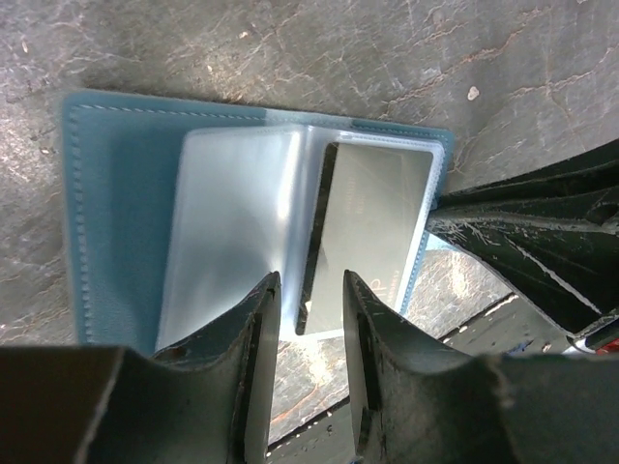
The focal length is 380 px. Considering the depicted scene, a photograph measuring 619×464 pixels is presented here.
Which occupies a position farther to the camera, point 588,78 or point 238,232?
point 588,78

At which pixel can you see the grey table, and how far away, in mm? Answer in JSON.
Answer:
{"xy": [291, 49], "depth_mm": 131}

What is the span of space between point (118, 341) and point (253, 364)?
0.084 m

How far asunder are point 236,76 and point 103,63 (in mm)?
39

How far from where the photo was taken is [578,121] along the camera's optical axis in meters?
0.227

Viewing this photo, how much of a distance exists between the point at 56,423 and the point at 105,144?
10.5cm

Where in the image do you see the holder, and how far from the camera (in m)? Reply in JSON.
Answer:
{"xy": [117, 193], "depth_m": 0.123}

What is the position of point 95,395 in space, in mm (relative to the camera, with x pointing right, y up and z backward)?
(-19, -14, -33)

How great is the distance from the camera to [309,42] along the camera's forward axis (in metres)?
0.133

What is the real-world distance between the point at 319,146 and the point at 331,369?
0.127 metres

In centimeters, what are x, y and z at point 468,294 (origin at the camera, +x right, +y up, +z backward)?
(9.9, -4.0, -24.5)

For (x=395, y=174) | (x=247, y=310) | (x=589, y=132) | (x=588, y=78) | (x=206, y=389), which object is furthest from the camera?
(x=589, y=132)

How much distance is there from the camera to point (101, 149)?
0.380 feet

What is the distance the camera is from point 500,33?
6.77 inches

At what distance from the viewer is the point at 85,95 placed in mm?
109

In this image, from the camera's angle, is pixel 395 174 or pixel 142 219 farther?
pixel 395 174

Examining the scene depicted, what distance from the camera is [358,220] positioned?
6.44 inches

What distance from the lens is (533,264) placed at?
161mm

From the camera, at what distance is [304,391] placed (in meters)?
0.207

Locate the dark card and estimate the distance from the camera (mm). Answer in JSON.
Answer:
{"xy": [372, 222], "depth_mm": 168}
